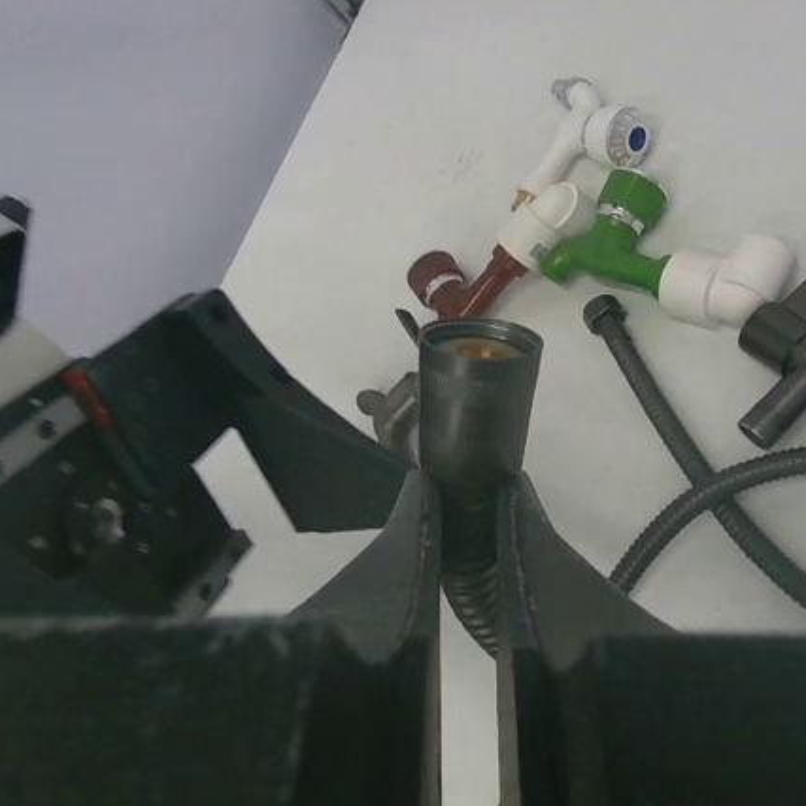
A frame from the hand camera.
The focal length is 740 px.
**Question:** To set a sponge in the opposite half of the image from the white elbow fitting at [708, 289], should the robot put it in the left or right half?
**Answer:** Left

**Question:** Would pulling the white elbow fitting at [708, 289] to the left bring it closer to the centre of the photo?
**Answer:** Yes

